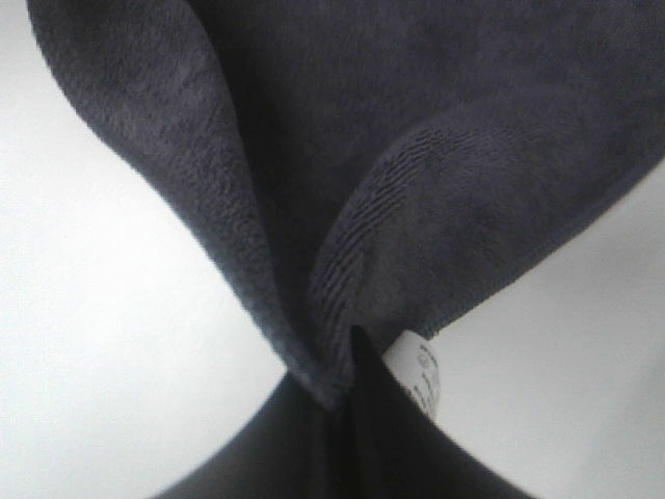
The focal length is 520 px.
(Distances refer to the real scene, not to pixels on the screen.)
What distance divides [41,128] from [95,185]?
0.030 m

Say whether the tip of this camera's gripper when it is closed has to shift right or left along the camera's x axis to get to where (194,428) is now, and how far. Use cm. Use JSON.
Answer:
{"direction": "left", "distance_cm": 4.8}

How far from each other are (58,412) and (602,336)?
18.8 cm

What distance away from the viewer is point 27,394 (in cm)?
19.2

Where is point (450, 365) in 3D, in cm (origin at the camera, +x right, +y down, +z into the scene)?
(3.8, 4.3, 16.9)

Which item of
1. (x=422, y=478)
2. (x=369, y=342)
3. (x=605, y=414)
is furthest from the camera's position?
(x=605, y=414)

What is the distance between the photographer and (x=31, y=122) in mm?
192

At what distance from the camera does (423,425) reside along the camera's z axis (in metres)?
0.078

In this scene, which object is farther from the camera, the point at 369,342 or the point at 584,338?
the point at 584,338

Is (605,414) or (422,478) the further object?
(605,414)

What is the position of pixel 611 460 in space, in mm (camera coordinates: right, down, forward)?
(84, 69, 159)

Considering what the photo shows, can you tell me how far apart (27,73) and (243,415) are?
0.479 feet

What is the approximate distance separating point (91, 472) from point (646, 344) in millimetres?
192

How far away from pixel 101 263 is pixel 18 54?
0.272 feet

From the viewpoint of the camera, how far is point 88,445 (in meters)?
0.188

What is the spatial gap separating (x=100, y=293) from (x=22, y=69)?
87mm

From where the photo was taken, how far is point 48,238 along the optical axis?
191 mm

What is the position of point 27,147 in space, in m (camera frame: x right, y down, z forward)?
(-0.112, -0.031, 0.192)

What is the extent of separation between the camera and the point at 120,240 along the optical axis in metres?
0.187

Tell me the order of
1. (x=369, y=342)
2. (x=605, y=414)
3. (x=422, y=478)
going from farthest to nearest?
1. (x=605, y=414)
2. (x=369, y=342)
3. (x=422, y=478)

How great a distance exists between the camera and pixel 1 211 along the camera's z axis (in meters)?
0.193

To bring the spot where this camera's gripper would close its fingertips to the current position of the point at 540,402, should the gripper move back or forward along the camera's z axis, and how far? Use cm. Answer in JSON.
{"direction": "forward", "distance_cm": 4.3}

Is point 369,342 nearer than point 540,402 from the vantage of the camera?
Yes

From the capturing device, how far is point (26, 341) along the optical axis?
19.2 centimetres

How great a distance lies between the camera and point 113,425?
187 millimetres

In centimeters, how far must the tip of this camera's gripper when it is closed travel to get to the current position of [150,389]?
9.5

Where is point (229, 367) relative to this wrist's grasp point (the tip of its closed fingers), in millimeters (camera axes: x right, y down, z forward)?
(-36, 16, 60)
